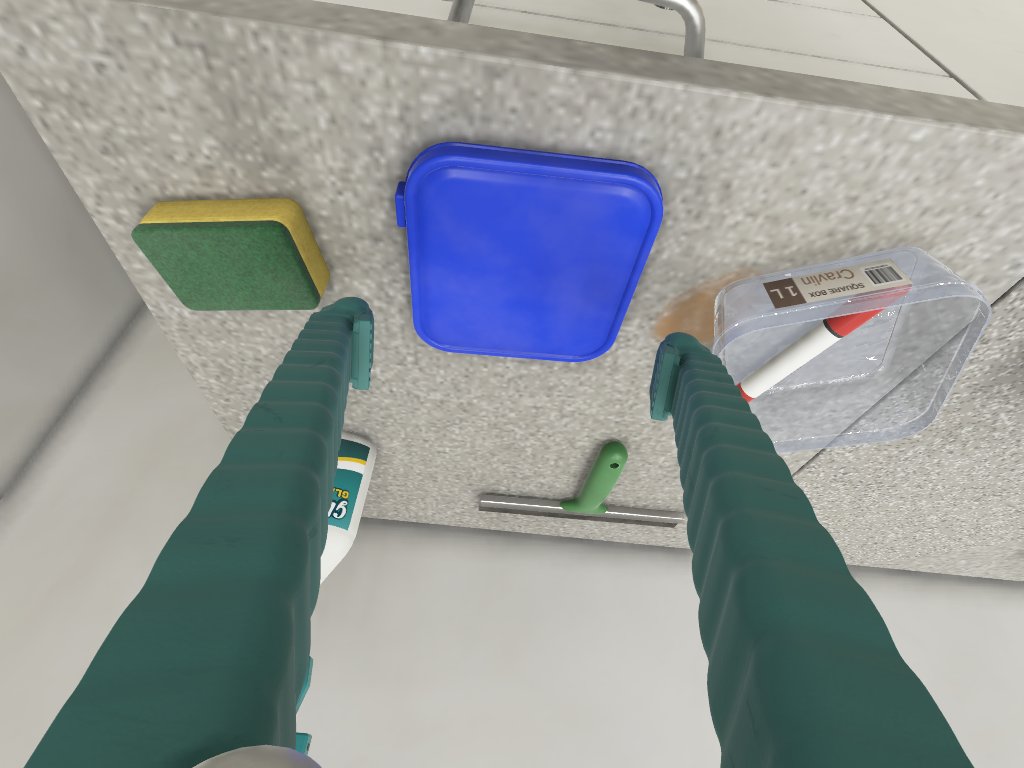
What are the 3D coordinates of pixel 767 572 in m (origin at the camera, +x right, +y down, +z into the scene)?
(0.046, 0.034, 0.091)

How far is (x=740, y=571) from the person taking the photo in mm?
96

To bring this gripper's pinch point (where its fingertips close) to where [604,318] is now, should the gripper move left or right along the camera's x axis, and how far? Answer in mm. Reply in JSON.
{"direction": "right", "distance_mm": 63}

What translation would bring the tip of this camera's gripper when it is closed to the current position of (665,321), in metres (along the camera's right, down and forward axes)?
(0.111, -0.028, 0.066)

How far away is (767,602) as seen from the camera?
0.085m

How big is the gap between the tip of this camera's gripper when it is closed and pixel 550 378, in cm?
13.0

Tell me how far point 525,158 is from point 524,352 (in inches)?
5.93

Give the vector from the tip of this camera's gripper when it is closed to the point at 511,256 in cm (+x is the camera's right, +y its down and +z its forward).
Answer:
(-0.2, -6.1, 0.9)

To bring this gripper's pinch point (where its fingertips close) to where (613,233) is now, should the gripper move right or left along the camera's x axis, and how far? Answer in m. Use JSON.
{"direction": "right", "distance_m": 0.058}

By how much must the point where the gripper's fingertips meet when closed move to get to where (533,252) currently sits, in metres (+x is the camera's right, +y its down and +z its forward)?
(0.012, -0.063, 0.007)

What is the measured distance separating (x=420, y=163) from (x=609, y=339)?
0.585 feet

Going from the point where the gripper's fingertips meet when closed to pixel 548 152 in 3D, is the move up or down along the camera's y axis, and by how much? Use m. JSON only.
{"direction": "up", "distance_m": 0.107}

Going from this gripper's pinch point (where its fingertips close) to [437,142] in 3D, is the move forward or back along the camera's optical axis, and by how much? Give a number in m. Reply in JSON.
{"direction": "back", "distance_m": 0.028}

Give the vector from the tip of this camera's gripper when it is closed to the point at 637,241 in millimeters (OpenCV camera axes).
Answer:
(74, -68, 0)

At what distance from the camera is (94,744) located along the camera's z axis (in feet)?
0.166

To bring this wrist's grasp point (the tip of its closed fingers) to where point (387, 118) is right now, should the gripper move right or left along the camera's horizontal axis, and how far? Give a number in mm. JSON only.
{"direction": "left", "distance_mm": 67}

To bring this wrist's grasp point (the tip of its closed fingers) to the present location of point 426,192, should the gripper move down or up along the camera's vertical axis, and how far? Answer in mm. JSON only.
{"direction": "up", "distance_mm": 88}

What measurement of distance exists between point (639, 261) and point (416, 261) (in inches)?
5.47

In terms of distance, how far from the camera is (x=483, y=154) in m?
0.265

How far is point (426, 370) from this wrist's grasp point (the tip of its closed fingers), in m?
0.147
